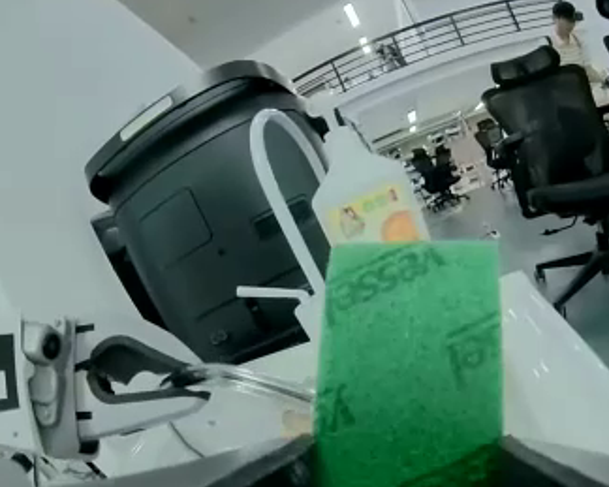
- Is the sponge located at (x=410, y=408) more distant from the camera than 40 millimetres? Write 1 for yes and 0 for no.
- 1
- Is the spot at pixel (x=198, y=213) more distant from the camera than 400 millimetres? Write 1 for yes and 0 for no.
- 1
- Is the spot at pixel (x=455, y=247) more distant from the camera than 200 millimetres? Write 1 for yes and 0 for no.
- 0
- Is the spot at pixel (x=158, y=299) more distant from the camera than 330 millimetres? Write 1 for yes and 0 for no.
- 1
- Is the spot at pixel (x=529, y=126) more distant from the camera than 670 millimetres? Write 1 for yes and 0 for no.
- 1
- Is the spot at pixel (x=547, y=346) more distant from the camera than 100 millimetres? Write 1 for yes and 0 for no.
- 1
